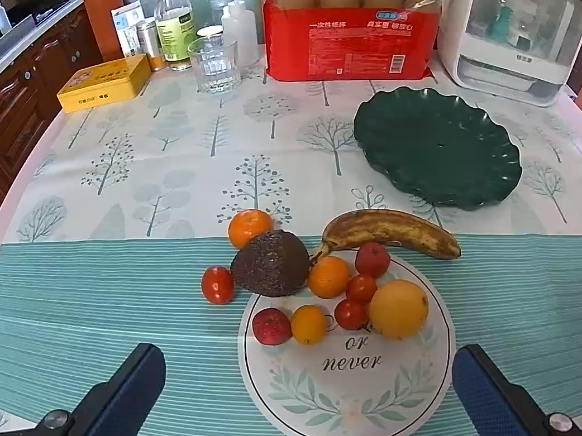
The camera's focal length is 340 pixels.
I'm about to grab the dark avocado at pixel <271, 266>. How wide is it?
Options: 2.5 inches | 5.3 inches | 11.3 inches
2.5 inches

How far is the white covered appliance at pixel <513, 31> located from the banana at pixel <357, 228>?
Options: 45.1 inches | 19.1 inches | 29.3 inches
19.1 inches

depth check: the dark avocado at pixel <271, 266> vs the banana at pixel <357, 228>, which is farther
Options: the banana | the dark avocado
the banana

